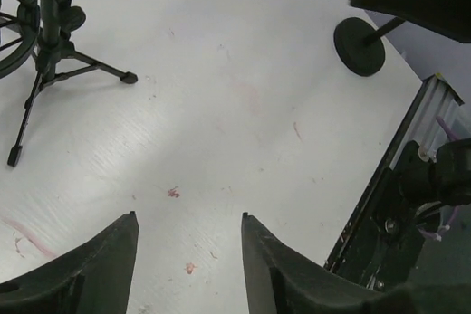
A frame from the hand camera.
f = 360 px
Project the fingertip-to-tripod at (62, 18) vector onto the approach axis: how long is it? That'd be 18.7 cm.
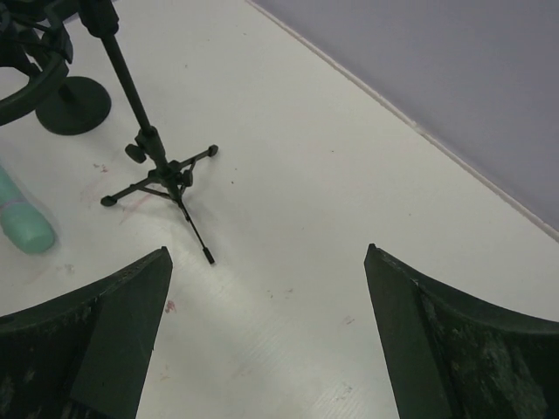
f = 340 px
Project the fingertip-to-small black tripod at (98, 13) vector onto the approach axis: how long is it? That'd be 15.8 cm.
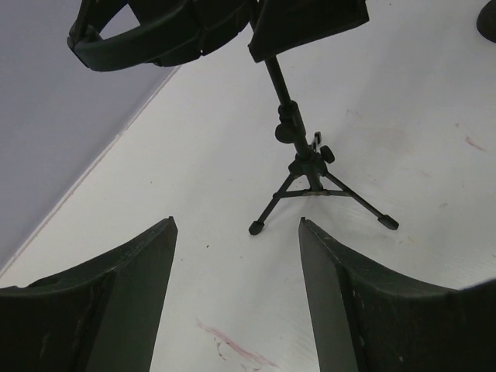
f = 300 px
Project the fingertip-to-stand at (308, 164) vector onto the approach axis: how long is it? That'd be 15.4 cm.
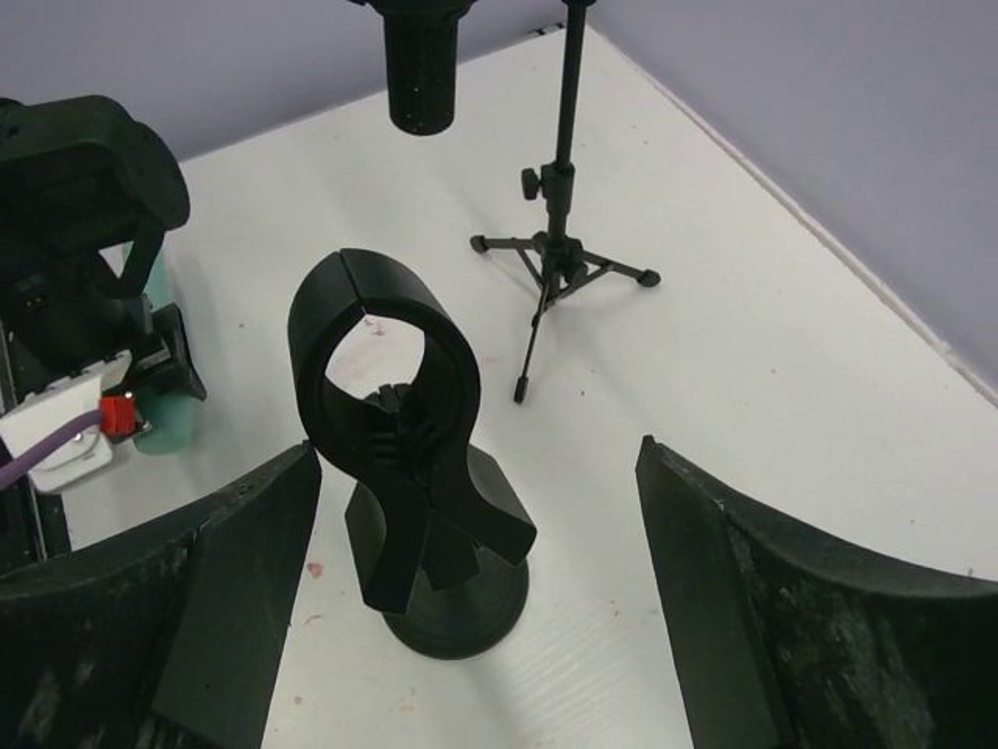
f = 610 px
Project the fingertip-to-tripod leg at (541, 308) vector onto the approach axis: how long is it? That'd be 28.3 cm.
